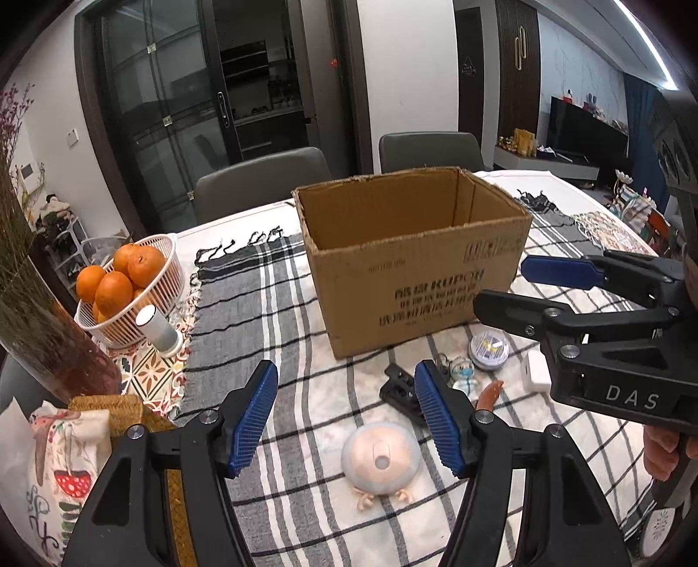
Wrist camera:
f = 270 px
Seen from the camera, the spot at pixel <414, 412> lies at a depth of 23.4 cm.
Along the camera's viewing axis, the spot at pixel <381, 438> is 20.9 cm out.
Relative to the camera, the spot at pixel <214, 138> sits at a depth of 117.1 cm.
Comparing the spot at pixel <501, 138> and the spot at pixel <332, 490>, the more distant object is the spot at pixel <501, 138>.
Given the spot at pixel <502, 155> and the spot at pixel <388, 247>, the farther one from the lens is the spot at pixel <502, 155>.
